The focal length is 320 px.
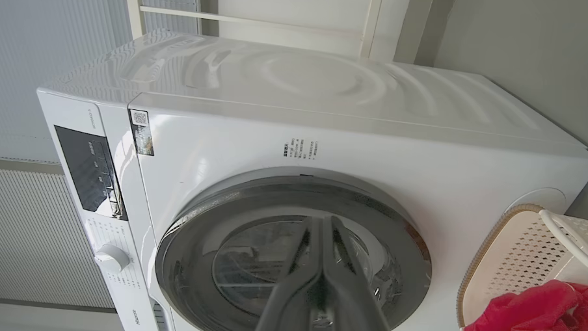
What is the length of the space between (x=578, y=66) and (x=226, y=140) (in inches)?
25.12

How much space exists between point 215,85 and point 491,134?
0.443m

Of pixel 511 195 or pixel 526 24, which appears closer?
pixel 511 195

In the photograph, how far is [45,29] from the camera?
1.205m

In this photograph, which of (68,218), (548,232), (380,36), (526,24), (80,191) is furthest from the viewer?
(68,218)

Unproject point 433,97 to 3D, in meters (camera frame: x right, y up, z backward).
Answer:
(0.258, 0.126, -0.597)

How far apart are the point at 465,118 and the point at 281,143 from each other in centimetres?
31.7

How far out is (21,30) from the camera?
120.9 centimetres

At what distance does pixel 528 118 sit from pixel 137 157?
2.206ft

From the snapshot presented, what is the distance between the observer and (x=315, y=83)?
594 millimetres

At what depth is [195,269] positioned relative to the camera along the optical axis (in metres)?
0.511

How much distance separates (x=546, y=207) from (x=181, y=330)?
0.701 m

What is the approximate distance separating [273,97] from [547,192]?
443mm

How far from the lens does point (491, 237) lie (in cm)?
48.5

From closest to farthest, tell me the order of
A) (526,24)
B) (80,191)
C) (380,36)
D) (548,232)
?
(548,232) < (80,191) < (526,24) < (380,36)

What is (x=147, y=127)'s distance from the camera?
0.449m

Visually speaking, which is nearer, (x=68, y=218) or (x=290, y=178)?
(x=290, y=178)

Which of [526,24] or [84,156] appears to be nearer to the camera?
[84,156]

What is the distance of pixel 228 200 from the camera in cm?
44.7

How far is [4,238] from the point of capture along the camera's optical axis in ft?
5.223

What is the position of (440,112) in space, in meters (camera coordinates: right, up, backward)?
(0.246, 0.090, -0.541)

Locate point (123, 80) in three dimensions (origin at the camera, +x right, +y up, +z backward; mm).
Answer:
(-265, 131, -524)

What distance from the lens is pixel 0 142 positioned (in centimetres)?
138.6
